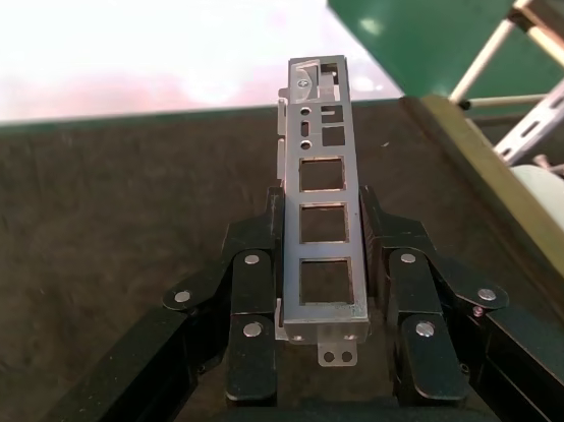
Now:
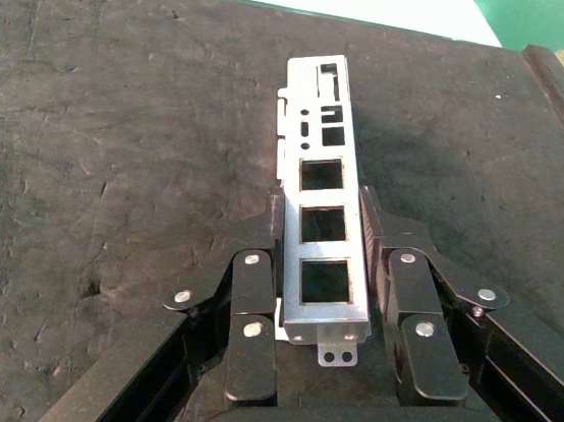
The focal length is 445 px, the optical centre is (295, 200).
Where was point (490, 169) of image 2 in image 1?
[388, 204]
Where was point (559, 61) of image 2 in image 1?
[425, 106]
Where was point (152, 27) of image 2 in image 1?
[124, 158]
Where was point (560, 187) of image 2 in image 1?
[439, 204]
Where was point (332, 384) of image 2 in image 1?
[308, 385]
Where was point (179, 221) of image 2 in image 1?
hidden
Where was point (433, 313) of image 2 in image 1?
on the gripper
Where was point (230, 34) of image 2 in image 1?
[181, 148]
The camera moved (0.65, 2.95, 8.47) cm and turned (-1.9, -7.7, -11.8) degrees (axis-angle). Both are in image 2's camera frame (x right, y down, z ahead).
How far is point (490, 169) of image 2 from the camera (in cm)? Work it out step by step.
Match in image 1: (388, 204)
Lens distortion: small
With the camera's turn undone = (388, 204) rotated by (1.9, 7.7, 11.8) degrees = (451, 215)
Disparity in y = 215 - 169 = 46 px
Pixels from centre = 215 - 200 = 15 px
Depth = (focal length × move down - pixels from centre × move ahead) / disparity = (445 × 2.95 - 15 × 8.47) / 46 = (1312.75 - 127.05) / 46 = 1185.7 / 46 = 25.8 cm
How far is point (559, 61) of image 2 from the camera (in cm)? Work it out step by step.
Match in image 1: (425, 106)
Lens distortion: small
With the camera's turn undone = (425, 106) rotated by (1.9, 7.7, 11.8) degrees = (513, 122)
Disparity in y = 122 - 61 = 61 px
Pixels from centre = 122 - 200 = -78 px
Depth = (focal length × move down - pixels from centre × move ahead) / disparity = (445 × 2.95 - (-78) × 8.47) / 61 = (1312.75 - (-660.66)) / 61 = 1973.41 / 61 = 32.4 cm
